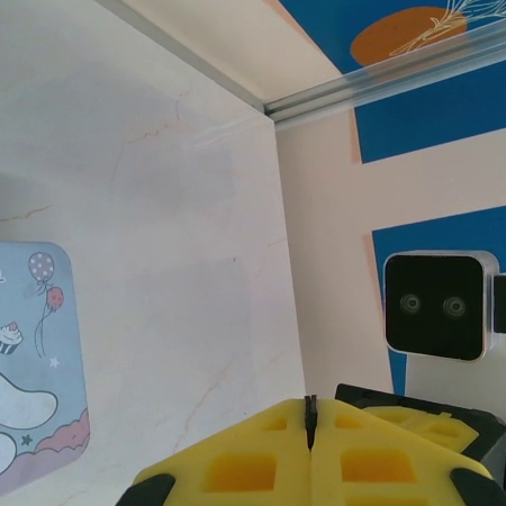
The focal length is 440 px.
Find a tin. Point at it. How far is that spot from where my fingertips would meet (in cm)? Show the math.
Where the fingertips would meet: pixel (313, 421), depth ≈ 9.3 cm
Tin: pixel (1, 372), depth ≈ 22.6 cm
Forward = object depth - fingertip depth = 22.6 - 9.3 = 13.3 cm
Right of the fingertips ≈ -15.8 cm
Down from the fingertips ≈ 2.5 cm
Distance = sqrt(forward^2 + right^2 + down^2) = sqrt(13.3^2 + (-15.8)^2 + 2.5^2) = 20.8 cm
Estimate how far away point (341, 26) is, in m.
0.580
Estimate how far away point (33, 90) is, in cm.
35.0
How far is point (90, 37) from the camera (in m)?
0.411
